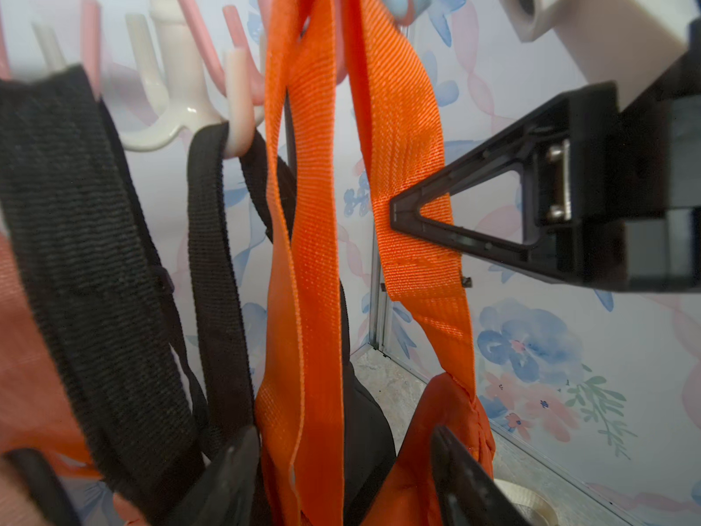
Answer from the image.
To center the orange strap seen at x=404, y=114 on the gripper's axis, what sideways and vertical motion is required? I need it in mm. Go 25 mm to the right and 86 mm up.
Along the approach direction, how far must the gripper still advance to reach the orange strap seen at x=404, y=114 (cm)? 7.8 cm or so.
